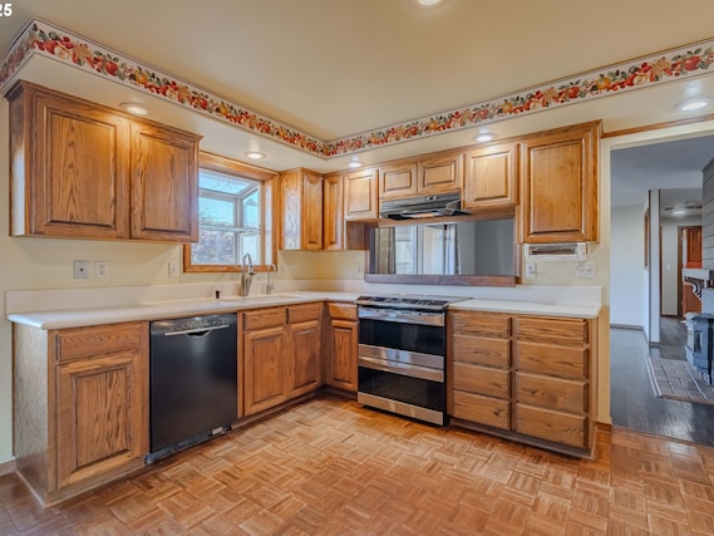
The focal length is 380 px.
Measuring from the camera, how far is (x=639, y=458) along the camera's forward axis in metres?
2.33

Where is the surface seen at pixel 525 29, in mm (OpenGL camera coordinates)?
(807, 1144, -1816)

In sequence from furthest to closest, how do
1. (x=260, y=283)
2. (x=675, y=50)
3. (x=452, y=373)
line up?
(x=260, y=283)
(x=452, y=373)
(x=675, y=50)

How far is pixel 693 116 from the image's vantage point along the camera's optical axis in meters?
2.48

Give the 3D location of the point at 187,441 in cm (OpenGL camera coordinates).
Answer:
(-109, -112, -244)

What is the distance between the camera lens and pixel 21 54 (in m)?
1.84

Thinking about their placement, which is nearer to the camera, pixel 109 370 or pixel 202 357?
pixel 109 370

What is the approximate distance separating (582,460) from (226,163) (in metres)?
3.46

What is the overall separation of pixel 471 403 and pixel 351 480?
41.1 inches

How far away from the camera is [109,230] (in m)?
2.32

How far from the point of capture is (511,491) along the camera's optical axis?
2.01 metres

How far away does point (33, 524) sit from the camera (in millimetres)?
1749

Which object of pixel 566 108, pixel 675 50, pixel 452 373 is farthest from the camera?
pixel 452 373

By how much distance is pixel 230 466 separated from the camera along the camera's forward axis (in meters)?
2.26

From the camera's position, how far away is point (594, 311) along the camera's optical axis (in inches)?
94.8

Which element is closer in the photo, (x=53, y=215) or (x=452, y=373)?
(x=53, y=215)

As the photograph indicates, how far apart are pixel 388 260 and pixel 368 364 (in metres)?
1.12

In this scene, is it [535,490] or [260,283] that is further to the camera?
[260,283]

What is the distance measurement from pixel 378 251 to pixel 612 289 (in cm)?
564

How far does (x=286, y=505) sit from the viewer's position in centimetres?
190

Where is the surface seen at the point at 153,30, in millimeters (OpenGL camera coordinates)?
(-984, 1147, -1828)

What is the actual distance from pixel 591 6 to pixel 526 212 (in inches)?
54.1

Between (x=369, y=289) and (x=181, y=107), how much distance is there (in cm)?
234
